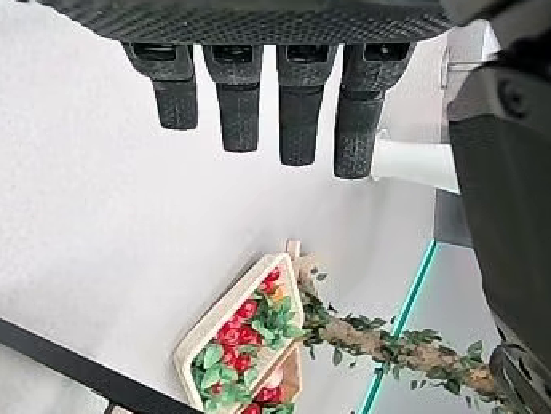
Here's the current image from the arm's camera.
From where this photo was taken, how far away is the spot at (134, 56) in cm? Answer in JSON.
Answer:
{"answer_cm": 12.9}
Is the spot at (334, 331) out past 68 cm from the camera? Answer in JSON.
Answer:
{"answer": true}
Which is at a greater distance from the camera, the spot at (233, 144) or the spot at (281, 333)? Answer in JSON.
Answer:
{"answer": "spot at (281, 333)"}
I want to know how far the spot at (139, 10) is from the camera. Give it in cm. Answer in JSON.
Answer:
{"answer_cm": 8.1}
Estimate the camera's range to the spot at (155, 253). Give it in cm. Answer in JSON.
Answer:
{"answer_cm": 108.5}
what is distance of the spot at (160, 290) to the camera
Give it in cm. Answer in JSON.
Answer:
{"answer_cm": 112.8}
